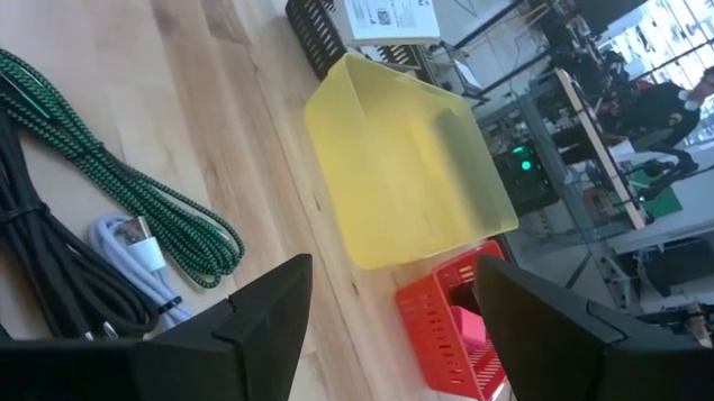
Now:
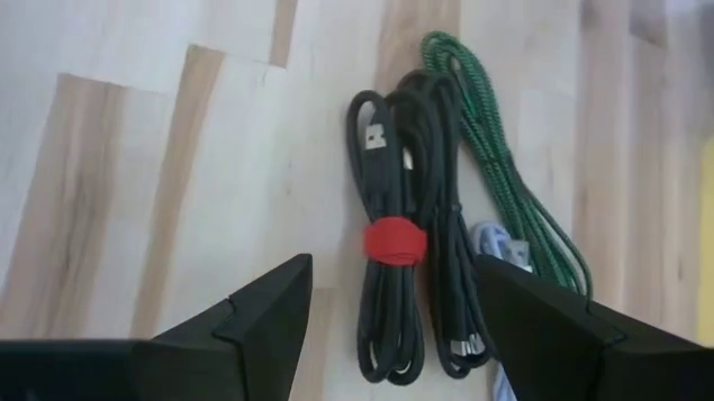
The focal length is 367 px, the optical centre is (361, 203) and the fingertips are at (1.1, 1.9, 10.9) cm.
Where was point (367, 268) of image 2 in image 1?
out of view
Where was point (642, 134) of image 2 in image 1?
[251, 110]
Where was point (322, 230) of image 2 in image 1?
out of view
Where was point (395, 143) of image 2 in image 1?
out of view
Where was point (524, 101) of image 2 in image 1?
[115, 100]
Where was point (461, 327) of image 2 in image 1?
[79, 318]
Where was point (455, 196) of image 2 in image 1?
[32, 196]
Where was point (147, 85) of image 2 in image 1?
out of view
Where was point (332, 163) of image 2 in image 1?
out of view
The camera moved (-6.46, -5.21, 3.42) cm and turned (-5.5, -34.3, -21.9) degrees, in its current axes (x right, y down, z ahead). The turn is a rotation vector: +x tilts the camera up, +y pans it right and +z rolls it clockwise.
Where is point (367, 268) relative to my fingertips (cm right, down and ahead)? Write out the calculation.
Match in image 1: out of view, so can't triangulate
Depth by eye ~ 15.9 cm
Right of the camera = (x - centre x) * depth / focal length = (367 - 361) * 15.9 / 367 = 0.3 cm
Down from the camera = (y - centre y) * depth / focal length = (268 - 203) * 15.9 / 367 = 2.8 cm
From the fingertips = (right, down, depth) - fingertips = (0.3, 2.8, 15.9) - (1.1, 1.9, 10.9) = (-0.8, 0.9, 5.0) cm
Is that point where the fingertips would close? no
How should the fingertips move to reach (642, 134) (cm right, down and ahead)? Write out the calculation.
Match in image 1: (251, 110)
Lens distortion: small
Without the rotation = (251, 110) rotated by (5.5, 34.3, 21.9) degrees = (526, 75)
Shift in x = 526 - 642 = -116 px
Pixels from centre = 526 - 361 = 165 px
Depth = (focal length * move right - pixels from centre * move ahead) / shift = (367 * (-6.46) - 165 * 3.42) / (-116) = (-2370.82 - 564.3) / (-116) = -2935.12 / (-116) = 25.3 cm
Right of the camera ~ 19.6 cm
Down from the camera ~ -4.9 cm
From the fingertips = (right, down, depth) - fingertips = (19.6, -4.9, 25.3) - (1.1, 1.9, 10.9) = (18.5, -6.8, 14.4) cm
Is that point where the fingertips would close? no
